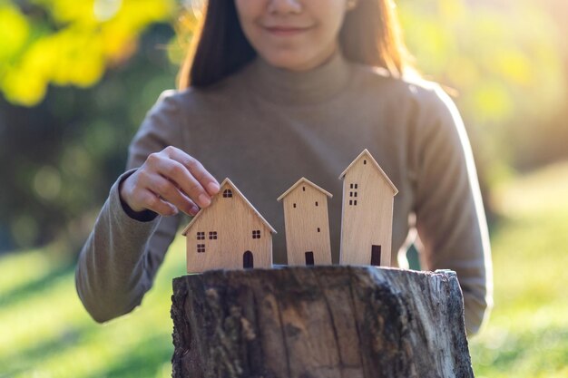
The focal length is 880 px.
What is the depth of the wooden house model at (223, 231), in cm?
236.9
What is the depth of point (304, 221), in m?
2.40
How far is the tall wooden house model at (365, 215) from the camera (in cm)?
241.6
